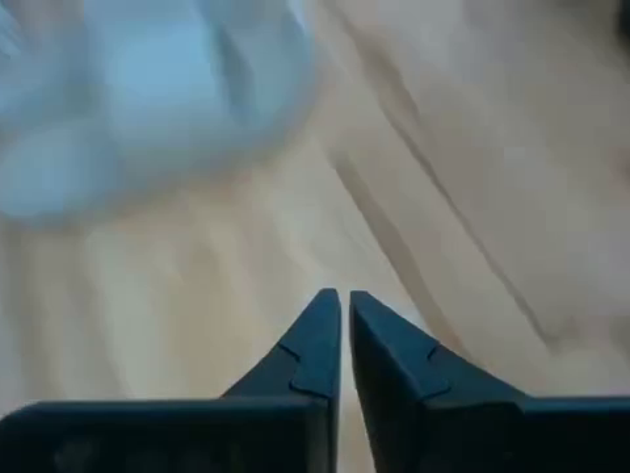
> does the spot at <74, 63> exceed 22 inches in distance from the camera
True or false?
False.
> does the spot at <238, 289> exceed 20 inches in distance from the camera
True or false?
False.
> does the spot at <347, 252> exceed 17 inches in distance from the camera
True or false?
False.
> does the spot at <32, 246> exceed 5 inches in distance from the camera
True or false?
True.
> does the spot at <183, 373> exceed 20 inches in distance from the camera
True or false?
False.
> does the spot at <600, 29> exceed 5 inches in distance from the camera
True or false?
True.
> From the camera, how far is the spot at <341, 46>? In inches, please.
11.1 inches from the camera.
